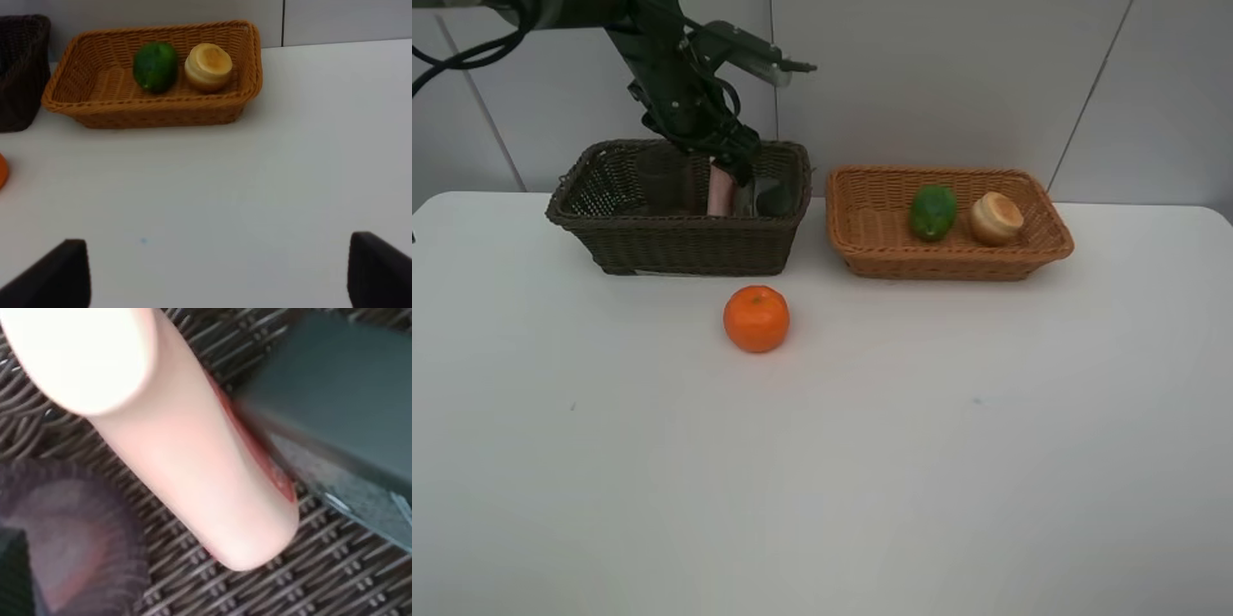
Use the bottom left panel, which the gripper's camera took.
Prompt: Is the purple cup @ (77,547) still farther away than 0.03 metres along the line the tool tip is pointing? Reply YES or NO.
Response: YES

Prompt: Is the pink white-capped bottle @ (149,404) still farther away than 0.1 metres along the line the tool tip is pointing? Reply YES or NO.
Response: NO

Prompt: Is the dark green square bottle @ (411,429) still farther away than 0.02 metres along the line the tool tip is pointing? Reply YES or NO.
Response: YES

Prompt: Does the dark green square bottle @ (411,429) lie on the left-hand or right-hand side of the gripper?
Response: right

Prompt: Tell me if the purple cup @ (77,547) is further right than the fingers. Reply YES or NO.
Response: NO

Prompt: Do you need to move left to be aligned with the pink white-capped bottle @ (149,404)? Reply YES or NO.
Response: YES

